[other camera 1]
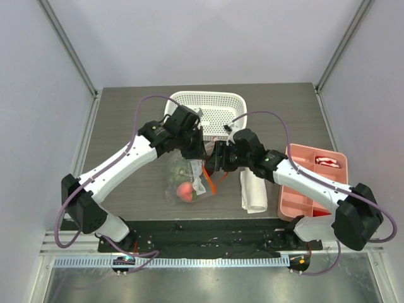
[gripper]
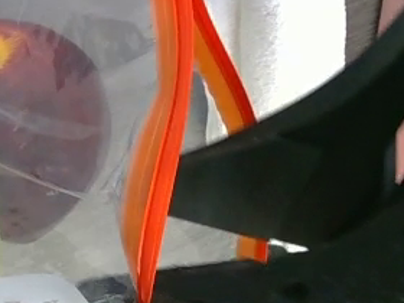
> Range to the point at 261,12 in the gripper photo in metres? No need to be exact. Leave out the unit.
0.33
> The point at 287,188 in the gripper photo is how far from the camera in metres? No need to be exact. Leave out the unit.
0.19
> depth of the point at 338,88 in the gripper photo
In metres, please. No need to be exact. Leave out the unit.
0.17
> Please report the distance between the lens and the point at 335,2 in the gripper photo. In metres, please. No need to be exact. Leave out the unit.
0.34
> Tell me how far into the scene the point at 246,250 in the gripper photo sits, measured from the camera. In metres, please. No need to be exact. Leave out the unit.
0.21
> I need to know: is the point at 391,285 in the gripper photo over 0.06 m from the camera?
yes
